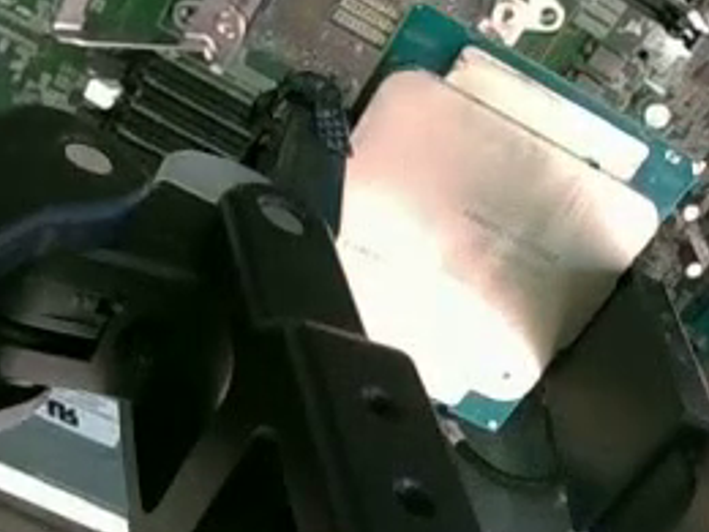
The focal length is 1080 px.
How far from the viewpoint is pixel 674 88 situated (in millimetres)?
338

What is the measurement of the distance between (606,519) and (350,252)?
51 mm

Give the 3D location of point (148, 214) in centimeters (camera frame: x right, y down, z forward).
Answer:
(-2.1, -0.5, 11.4)

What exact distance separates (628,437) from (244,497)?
0.064m

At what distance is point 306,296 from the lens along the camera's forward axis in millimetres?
104

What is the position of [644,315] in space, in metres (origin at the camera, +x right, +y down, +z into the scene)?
(0.040, 0.007, 0.147)

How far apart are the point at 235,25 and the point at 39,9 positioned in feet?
0.203

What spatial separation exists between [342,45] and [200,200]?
221mm

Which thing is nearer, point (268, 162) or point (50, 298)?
point (50, 298)

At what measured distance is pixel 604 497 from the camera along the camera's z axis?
13.7 centimetres

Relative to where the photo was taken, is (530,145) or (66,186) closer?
(66,186)

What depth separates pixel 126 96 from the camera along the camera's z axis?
0.341m

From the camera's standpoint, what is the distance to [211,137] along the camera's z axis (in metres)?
0.352

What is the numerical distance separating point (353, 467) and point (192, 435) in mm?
33

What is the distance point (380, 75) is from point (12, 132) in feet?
0.168

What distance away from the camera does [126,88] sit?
33.9 cm

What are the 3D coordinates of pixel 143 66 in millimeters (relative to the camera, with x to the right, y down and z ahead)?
(-65, -61, 339)

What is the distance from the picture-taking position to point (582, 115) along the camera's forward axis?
145 mm

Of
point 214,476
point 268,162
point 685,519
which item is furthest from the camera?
point 268,162

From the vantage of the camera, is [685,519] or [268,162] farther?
[268,162]

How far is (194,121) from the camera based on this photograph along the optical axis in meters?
0.348

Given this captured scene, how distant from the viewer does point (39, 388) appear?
10.7 cm

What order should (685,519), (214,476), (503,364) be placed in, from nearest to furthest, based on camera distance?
(214,476), (685,519), (503,364)
